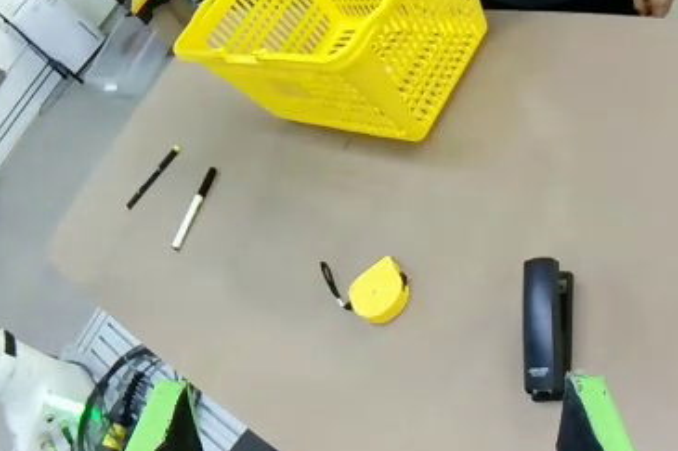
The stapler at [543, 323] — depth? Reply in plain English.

The estimated depth of the stapler at [543, 323] from the camera is 52.7 cm.

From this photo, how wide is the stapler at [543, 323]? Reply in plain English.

A grasp on the stapler at [543, 323] requires a jaw opening of about 4.1 cm.

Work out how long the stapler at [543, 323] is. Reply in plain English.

The estimated length of the stapler at [543, 323] is 11.8 cm.

